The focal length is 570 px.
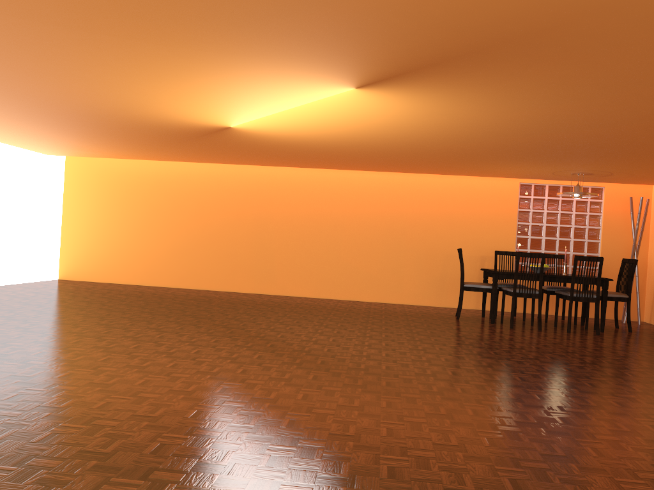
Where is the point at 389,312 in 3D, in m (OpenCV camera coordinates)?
(0.73, 0.79, 6.57)

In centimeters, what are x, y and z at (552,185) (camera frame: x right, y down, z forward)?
(297, -78, 744)

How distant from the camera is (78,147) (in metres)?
6.68

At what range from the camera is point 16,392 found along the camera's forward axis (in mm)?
2620

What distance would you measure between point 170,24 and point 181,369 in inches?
73.0

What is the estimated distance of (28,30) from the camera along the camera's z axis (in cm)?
273

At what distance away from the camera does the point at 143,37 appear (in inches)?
108

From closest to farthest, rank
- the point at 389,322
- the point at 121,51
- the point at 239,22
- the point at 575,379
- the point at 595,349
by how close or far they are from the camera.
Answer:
the point at 239,22
the point at 121,51
the point at 575,379
the point at 595,349
the point at 389,322

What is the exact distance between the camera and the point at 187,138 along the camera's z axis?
5566 mm

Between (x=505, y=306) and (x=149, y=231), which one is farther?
(x=149, y=231)

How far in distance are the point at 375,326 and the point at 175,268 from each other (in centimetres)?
365

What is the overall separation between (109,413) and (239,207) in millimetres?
5577

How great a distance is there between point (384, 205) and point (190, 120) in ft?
11.6

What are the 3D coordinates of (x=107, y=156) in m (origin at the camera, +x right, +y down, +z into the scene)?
(-2.87, -1.16, 7.42)

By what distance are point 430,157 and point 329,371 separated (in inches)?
123

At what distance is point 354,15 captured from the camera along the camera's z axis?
2.31 metres

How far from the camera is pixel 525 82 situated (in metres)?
3.07

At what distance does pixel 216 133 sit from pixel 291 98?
168 centimetres

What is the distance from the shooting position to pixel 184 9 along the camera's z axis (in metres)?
2.35

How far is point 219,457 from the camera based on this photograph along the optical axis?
2.01m

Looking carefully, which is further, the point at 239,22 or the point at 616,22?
the point at 239,22

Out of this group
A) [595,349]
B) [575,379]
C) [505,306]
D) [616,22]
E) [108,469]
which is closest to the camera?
[108,469]

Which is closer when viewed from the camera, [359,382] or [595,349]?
[359,382]
